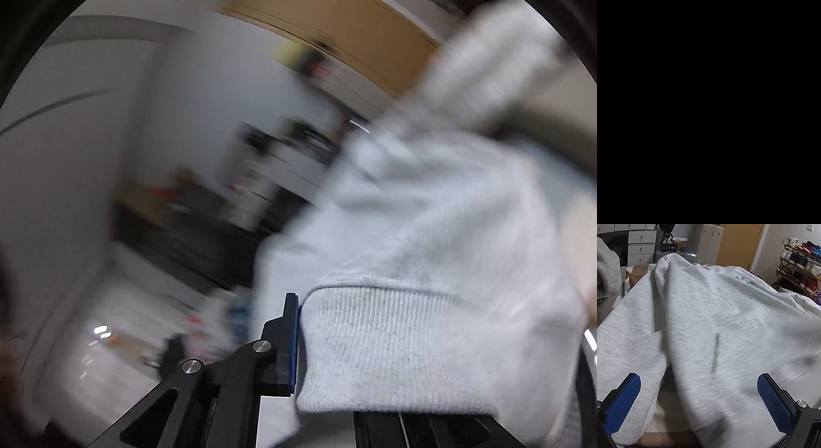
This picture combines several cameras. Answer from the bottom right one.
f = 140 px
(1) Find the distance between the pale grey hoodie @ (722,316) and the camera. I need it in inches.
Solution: It's roughly 10.9 inches from the lens.
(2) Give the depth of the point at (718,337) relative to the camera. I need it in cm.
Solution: Around 23.1 centimeters.
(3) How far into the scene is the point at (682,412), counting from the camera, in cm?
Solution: The point at (682,412) sits about 13.6 centimeters away.
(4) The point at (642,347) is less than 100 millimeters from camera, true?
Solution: no
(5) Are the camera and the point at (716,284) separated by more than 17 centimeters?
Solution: yes
